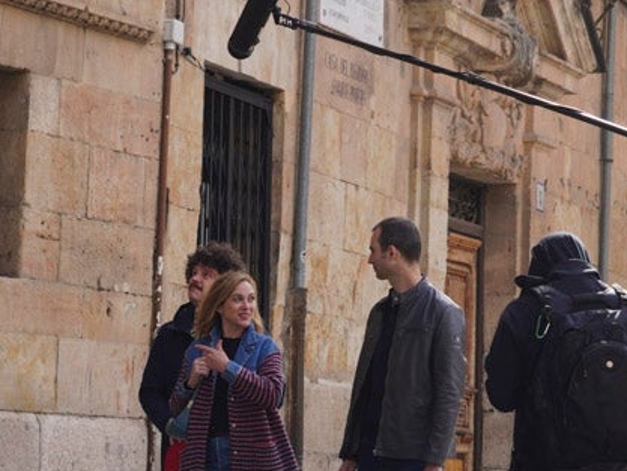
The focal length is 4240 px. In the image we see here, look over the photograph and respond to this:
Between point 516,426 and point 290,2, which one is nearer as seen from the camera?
point 516,426

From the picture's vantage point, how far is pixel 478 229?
31864 mm

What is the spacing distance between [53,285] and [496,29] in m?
9.68

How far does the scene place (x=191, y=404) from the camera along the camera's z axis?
17.1 metres

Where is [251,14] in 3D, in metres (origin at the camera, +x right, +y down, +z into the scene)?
(-0.28, -1.01, 19.50)

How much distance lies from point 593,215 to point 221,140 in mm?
11987

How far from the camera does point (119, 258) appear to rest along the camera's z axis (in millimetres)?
21727

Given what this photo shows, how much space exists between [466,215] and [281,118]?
6.66m

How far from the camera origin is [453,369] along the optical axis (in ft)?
52.5

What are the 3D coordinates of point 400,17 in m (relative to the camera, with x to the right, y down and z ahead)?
(0.58, -1.44, 28.08)

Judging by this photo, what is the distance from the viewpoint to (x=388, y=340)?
16226mm

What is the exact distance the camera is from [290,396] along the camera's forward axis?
25110mm

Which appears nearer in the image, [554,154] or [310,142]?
[310,142]

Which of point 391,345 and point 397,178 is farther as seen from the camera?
point 397,178

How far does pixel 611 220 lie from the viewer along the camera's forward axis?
3642cm

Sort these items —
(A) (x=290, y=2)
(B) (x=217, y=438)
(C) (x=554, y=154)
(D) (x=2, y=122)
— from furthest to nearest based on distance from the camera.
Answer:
(C) (x=554, y=154) → (A) (x=290, y=2) → (D) (x=2, y=122) → (B) (x=217, y=438)

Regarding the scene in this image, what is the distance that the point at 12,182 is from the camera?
20.6 m

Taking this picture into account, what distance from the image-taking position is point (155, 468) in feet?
72.1

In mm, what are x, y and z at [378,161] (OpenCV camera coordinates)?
(416, -474, 27339)

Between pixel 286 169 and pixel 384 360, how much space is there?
8.94m

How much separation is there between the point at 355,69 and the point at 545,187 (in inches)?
247

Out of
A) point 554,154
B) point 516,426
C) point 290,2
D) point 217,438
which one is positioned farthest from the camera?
point 554,154

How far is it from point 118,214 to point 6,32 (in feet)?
5.66
